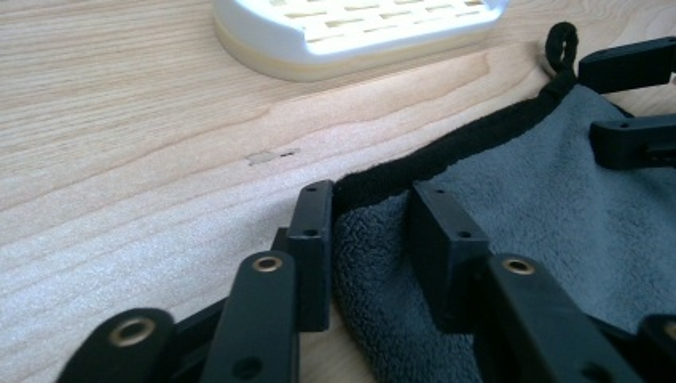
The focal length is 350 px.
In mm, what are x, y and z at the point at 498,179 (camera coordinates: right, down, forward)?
(60, -5, 130)

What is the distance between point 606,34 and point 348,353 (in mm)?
301

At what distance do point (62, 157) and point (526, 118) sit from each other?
0.609ft

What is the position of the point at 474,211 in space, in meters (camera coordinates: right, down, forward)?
(0.046, 0.007, 0.117)

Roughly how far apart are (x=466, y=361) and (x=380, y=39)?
0.427 ft

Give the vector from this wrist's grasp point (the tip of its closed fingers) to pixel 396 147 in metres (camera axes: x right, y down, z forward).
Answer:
(0.014, -0.026, 0.029)

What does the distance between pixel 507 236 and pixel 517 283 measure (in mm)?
57

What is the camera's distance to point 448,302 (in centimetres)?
7.4

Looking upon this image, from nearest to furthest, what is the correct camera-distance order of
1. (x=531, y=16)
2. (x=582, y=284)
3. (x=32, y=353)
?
(x=32, y=353)
(x=582, y=284)
(x=531, y=16)

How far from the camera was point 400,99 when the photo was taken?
158 millimetres

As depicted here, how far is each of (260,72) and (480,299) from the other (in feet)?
0.39

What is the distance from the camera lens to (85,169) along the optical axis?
0.344 ft

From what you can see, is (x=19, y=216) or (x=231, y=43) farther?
(x=231, y=43)

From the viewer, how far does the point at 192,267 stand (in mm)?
98

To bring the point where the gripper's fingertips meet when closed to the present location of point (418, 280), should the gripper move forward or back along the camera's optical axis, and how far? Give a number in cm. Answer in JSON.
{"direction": "back", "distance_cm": 2.5}

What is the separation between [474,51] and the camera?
19.5 centimetres

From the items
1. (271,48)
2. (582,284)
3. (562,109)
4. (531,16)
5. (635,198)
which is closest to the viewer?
(582,284)

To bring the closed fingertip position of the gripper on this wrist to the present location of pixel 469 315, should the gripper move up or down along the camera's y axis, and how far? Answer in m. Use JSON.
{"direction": "down", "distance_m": 0.019}

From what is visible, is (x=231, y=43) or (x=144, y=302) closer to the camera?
(x=144, y=302)

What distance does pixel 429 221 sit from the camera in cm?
8.3

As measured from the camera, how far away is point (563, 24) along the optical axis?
0.20m

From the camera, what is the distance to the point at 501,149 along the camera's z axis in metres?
0.15

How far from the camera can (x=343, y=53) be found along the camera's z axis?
5.71 inches

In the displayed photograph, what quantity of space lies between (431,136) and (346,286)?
8.8 cm

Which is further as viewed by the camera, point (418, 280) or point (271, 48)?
point (271, 48)

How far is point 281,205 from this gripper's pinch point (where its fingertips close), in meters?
0.03

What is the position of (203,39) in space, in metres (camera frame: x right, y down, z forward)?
(-0.057, -0.065, 0.146)
